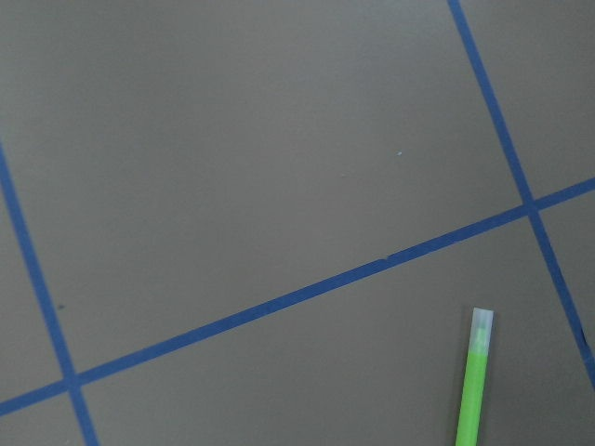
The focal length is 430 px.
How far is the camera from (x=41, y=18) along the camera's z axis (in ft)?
1.176

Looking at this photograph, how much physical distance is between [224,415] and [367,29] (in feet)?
1.141

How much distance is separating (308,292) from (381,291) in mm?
62

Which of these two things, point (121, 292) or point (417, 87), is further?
point (417, 87)

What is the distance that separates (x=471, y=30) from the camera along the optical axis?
380 millimetres

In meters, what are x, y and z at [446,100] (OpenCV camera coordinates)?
(0.130, -0.108, 0.375)

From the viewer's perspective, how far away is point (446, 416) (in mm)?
361

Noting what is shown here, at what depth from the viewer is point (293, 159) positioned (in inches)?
14.35

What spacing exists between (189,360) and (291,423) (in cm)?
9.9

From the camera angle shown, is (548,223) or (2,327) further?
(548,223)

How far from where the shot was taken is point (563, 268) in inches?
14.68

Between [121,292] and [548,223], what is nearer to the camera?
[121,292]

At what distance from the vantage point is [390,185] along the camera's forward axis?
14.50 inches

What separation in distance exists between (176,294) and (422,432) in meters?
0.234

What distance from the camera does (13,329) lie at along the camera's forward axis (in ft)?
1.131

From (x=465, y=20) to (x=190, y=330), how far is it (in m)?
0.357

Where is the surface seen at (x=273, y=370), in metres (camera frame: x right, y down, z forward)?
(-0.020, 0.120, 0.355)

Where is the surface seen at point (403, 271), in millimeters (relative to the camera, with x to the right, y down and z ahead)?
(90, 40, 365)

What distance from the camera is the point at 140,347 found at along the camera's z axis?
350 millimetres

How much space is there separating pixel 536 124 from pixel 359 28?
0.582 ft

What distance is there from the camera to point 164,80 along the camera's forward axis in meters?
0.362
